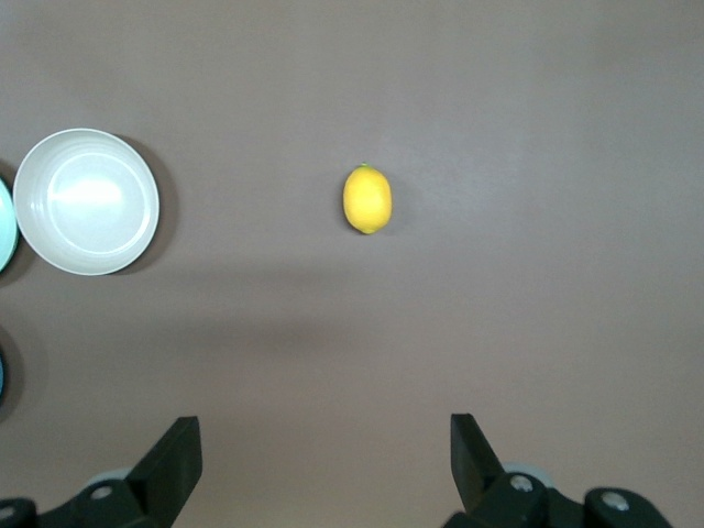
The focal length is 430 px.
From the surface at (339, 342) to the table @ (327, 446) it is 16 centimetres.
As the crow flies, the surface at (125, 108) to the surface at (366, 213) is 37 centimetres.
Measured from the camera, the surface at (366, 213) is 54 centimetres away.
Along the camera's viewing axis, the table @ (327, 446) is 63 centimetres out.
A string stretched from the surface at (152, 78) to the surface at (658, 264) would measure 75 centimetres.
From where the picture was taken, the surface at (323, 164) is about 59 centimetres away.
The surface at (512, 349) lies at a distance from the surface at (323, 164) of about 37 centimetres.
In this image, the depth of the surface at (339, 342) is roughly 61 centimetres.
